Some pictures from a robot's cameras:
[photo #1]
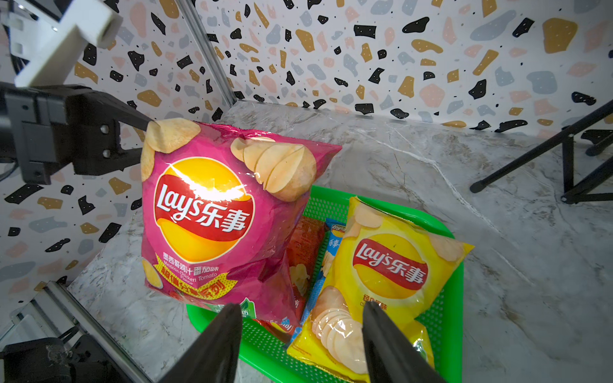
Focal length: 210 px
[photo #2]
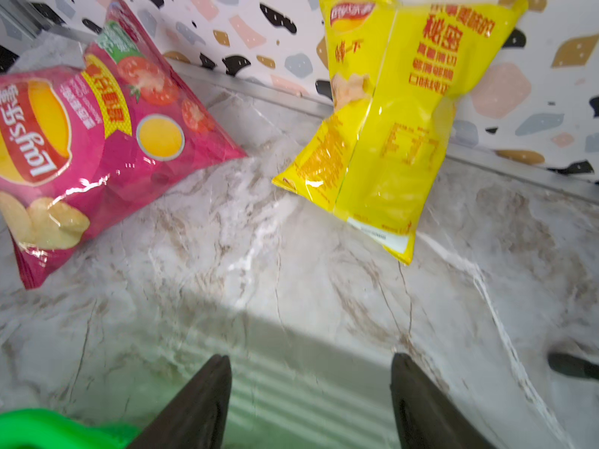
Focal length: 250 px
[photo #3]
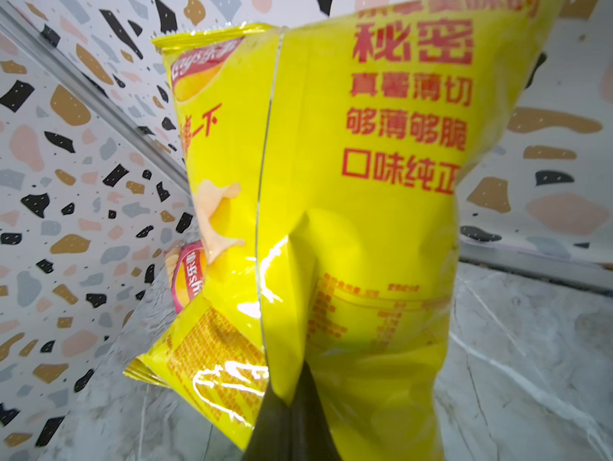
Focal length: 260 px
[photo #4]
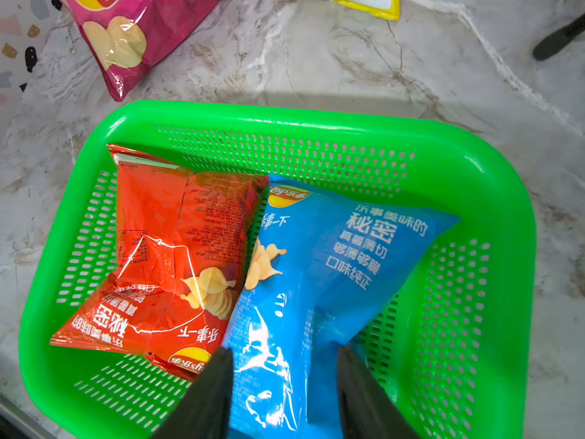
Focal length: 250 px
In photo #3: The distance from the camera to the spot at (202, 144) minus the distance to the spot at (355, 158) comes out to 0.021 meters.
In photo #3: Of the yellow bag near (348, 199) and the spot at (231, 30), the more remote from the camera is the spot at (231, 30).
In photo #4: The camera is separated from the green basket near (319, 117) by 0.192 meters.
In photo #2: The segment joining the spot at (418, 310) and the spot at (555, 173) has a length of 0.236 meters.
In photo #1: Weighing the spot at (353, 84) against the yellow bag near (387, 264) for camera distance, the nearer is the yellow bag near (387, 264).
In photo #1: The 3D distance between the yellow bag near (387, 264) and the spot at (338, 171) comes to 0.317 meters.
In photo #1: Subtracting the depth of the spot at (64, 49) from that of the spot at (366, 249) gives 0.101 meters.
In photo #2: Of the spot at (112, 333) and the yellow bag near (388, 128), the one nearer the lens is the yellow bag near (388, 128).
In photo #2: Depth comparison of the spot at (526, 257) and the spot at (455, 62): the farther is the spot at (526, 257).
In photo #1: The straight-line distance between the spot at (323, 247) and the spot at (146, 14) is 0.731 meters.
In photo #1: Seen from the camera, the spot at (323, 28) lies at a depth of 0.542 meters.
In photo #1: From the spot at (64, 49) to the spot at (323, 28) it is 0.524 meters.
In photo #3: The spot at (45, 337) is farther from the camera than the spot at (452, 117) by 0.433 meters.
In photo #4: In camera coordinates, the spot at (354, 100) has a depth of 0.294 meters.
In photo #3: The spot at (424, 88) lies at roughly 0.063 meters from the camera.
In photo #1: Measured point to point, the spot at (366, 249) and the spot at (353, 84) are 0.499 meters apart.
